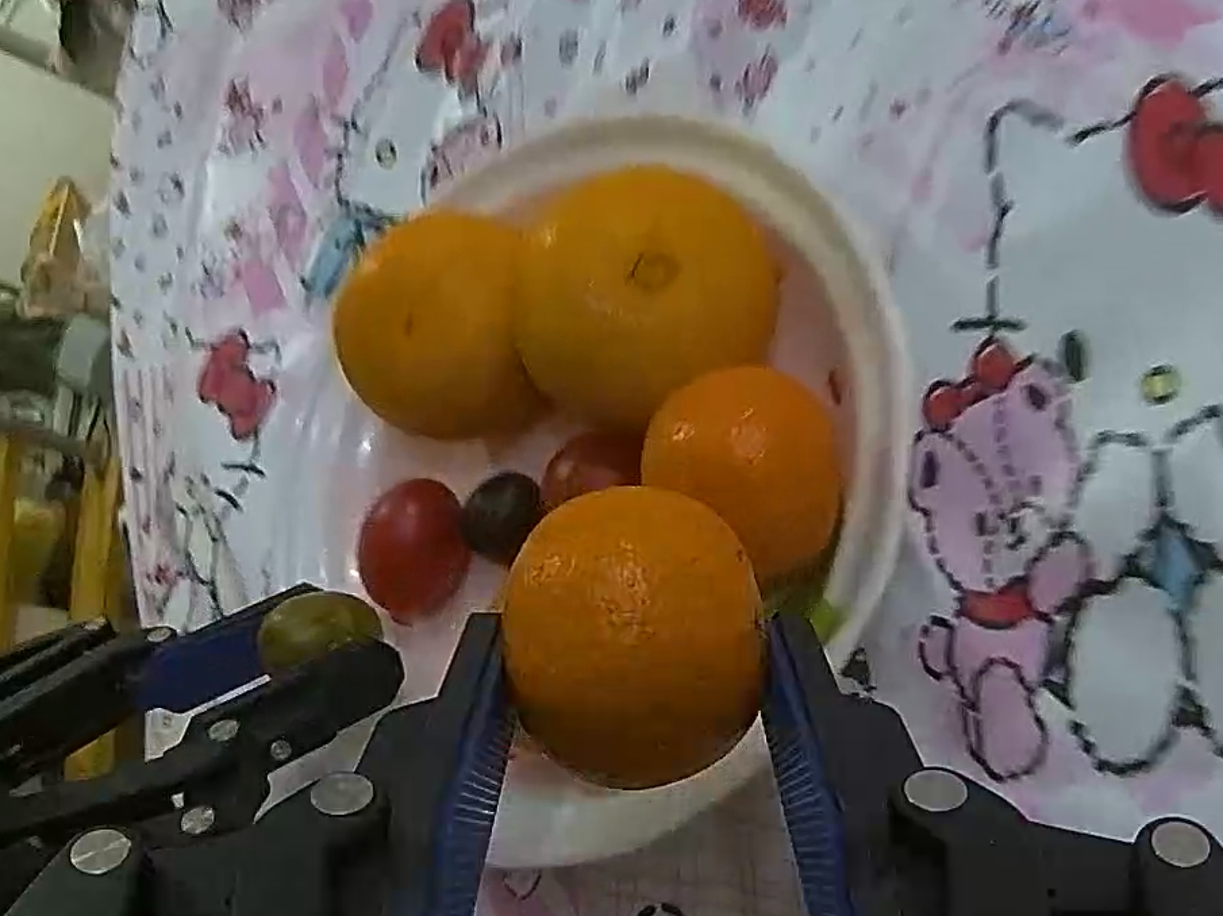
The mandarin doesn't move, so does the green fruit at (312,630) have to travel farther from the camera or closer to the camera to get to it?
A: closer
B: farther
A

Toward the mandarin: must the green fruit at (312,630) shift left or right in the frame?
A: right
B: left
A

At a 0.77 inches opening, is the mandarin narrow enough for the gripper fingers?
A: No
B: Yes
A

